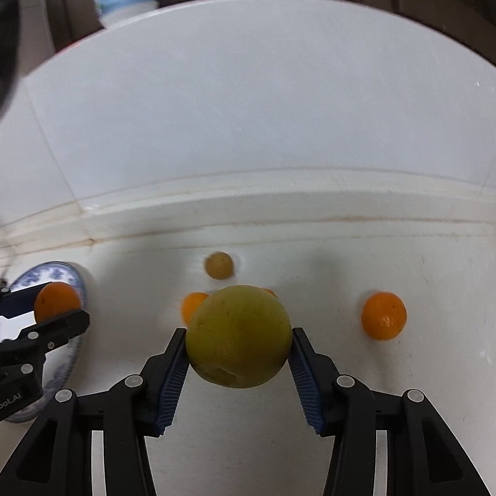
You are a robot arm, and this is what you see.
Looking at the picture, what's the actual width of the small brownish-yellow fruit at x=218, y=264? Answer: approximately 2.6 centimetres
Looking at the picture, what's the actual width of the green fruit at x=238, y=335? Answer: approximately 4.2 centimetres
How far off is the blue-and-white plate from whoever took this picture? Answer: approximately 18.1 centimetres
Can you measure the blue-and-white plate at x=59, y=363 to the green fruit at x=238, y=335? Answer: approximately 20.9 centimetres
